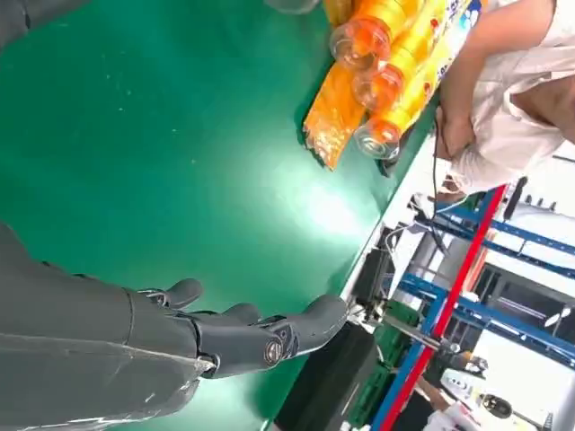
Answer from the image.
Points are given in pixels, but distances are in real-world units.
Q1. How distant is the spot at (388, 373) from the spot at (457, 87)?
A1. Approximately 1984 mm.

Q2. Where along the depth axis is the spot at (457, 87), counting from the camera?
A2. Approximately 782 mm.

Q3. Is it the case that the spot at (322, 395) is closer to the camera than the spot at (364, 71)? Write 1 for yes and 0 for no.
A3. 0

